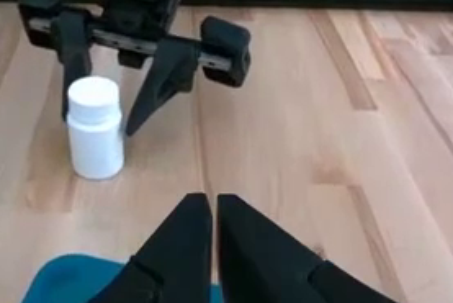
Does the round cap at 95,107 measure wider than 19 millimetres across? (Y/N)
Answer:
Y.
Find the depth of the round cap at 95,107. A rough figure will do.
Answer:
372 millimetres.
